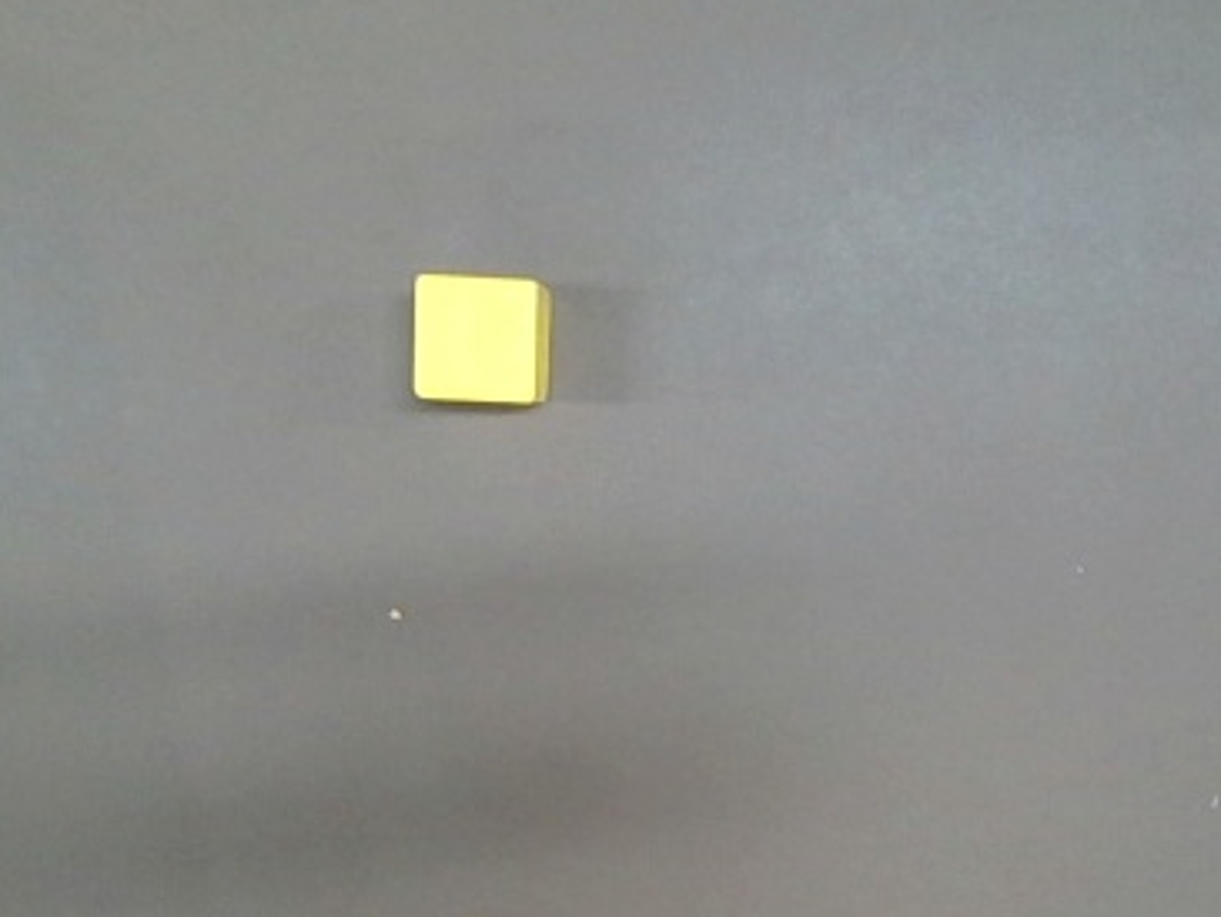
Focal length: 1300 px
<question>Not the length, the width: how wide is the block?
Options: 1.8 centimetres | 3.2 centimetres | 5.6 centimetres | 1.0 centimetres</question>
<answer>5.6 centimetres</answer>
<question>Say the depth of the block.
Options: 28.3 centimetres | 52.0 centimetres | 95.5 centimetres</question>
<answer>52.0 centimetres</answer>
